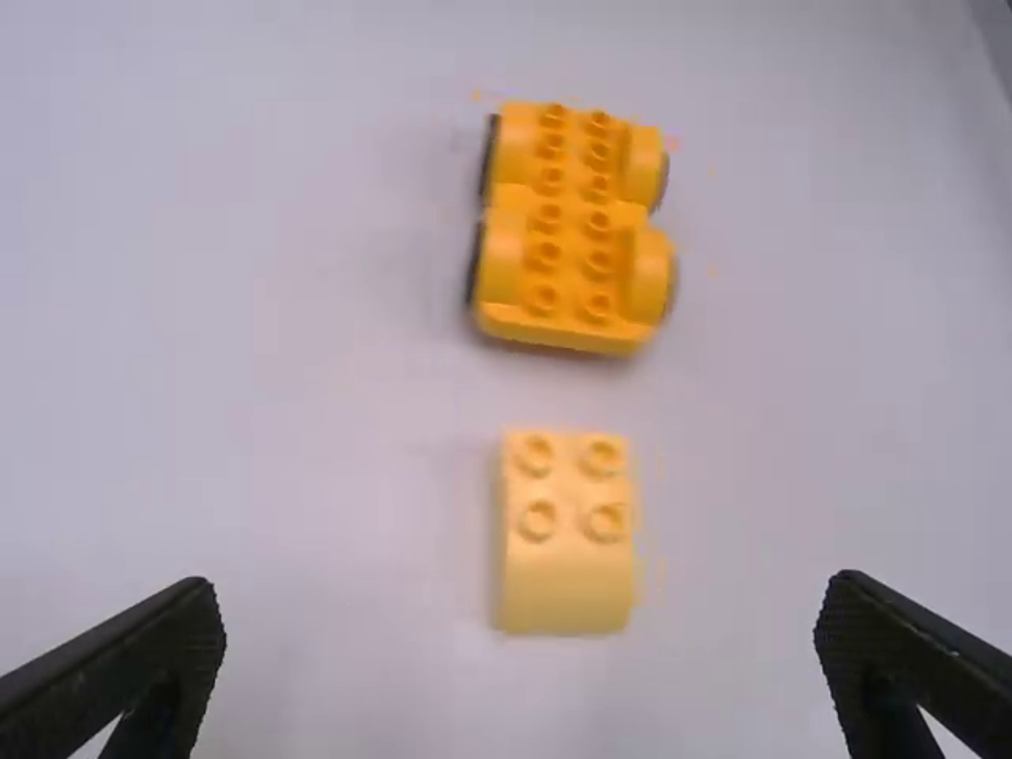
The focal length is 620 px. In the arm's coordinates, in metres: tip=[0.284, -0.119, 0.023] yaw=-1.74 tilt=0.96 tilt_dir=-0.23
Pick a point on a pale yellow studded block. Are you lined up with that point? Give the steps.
Pale yellow studded block: pixel (566, 535)
Where the gripper would land if lowered vertically: (500, 651)
Gap right in the image ≈ 0.014 m
Gap up in the image ≈ 0.023 m
Image right, in the arm's axes = (cos(yaw), sin(yaw)) = (cos(-1.74), sin(-1.74)) = (-0.168, -0.986)
Image up, in the arm's axes = (-sin(yaw), cos(yaw)) = (0.986, -0.168)
Move = gap right · image right + gap up · image up = 0.014 · (-0.168, -0.986) + 0.023 · (0.986, -0.168) = (0.020, -0.018) m
Goal = tip + move = (0.284, -0.119) + (0.020, -0.018) = (0.304, -0.137) m
Distance to move = √(0.020² + (-0.018)²) = 0.027 m
Lined up (within 0.02 m)? 0.027 ≥ 0.02, so no
